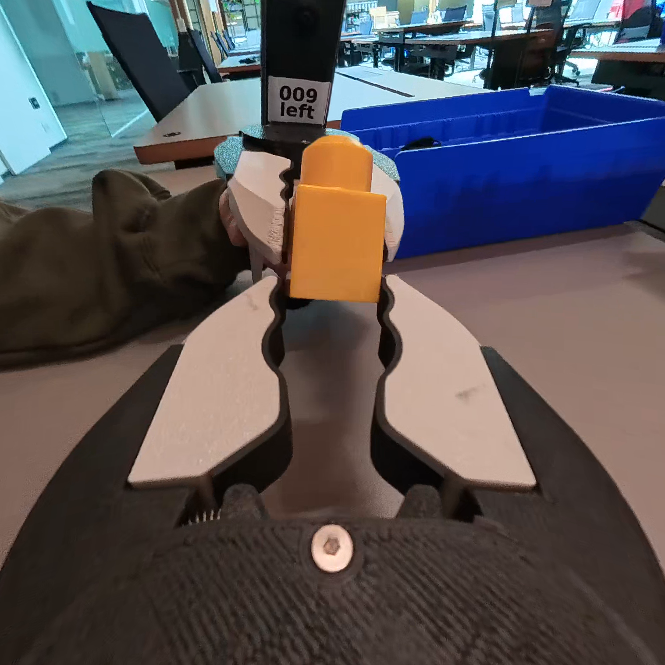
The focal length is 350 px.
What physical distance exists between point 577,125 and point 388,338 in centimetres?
48.3

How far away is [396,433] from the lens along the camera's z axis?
2.86 inches

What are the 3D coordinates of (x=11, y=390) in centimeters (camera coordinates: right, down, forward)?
(-22.1, 3.9, 24.9)

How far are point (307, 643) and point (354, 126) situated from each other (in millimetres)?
482

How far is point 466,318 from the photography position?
0.267m

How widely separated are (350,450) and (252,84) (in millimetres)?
1490

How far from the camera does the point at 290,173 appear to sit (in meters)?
0.171

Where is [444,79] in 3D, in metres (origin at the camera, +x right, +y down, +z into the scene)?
(1.270, -2.839, 3.697)

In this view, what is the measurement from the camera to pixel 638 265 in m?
0.300

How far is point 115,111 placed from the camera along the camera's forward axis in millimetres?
4635

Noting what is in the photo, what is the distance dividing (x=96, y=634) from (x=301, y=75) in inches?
9.74

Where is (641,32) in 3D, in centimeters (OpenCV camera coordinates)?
(278.9, -270.6, 292.9)

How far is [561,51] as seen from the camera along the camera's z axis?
328.5 centimetres

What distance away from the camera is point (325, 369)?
0.791ft

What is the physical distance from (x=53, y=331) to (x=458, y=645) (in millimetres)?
310

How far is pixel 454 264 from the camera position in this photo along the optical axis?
32.3 cm

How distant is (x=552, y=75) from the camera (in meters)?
3.314

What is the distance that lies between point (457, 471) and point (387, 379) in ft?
0.081
